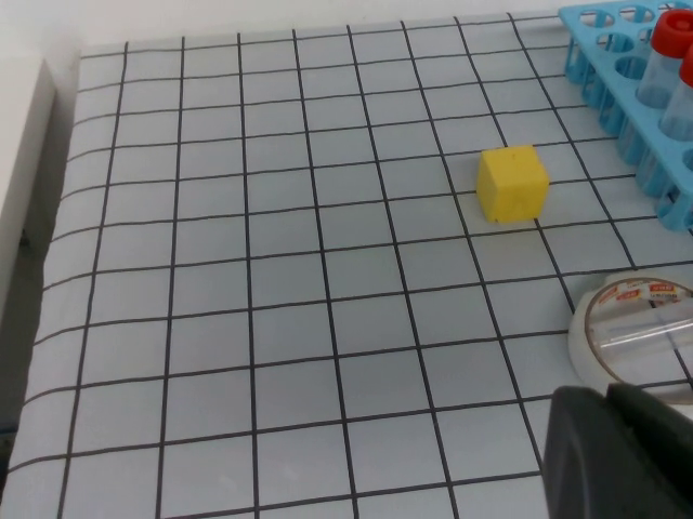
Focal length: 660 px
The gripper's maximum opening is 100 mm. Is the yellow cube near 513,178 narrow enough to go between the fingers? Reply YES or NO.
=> YES
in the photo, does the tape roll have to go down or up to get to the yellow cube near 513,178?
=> up
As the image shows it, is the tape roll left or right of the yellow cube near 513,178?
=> right
